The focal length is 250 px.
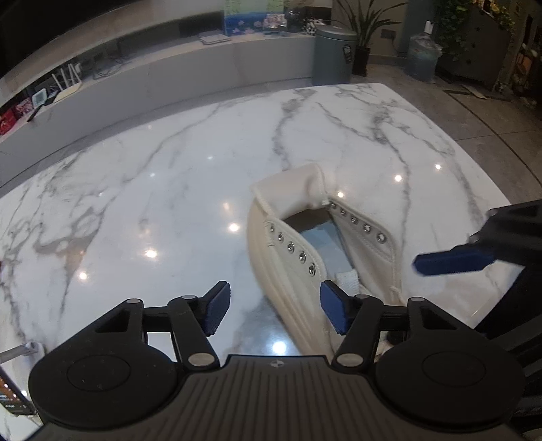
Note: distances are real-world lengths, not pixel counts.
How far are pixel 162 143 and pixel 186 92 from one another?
111.0 cm

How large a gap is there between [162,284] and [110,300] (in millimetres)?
74

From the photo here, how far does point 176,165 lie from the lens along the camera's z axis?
0.37 meters

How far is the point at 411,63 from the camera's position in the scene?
1.59 m

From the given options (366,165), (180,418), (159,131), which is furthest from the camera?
(159,131)

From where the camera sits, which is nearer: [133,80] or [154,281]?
[154,281]

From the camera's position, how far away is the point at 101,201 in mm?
334

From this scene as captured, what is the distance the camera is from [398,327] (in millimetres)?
89

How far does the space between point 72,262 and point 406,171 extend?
0.54 metres

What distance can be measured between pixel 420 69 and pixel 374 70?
427 millimetres

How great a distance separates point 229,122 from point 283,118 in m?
0.10

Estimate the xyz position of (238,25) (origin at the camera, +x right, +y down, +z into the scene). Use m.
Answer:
(-0.228, -1.243, 1.191)

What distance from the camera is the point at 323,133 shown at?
422 mm

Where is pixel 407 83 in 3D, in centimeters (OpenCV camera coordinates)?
(103.3, -111.4, 155.6)

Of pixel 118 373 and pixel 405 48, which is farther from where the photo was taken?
pixel 405 48

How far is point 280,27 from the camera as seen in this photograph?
47.60 inches

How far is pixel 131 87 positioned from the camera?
3.577ft

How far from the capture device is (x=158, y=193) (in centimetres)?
34.1

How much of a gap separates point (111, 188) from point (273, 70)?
135.2 centimetres

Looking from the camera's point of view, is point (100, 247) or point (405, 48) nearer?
point (100, 247)

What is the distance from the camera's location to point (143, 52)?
1173mm

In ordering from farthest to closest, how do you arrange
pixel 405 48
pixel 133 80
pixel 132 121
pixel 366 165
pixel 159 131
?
pixel 405 48
pixel 132 121
pixel 133 80
pixel 159 131
pixel 366 165

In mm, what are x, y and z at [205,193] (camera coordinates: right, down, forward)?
(-98, -45, 339)
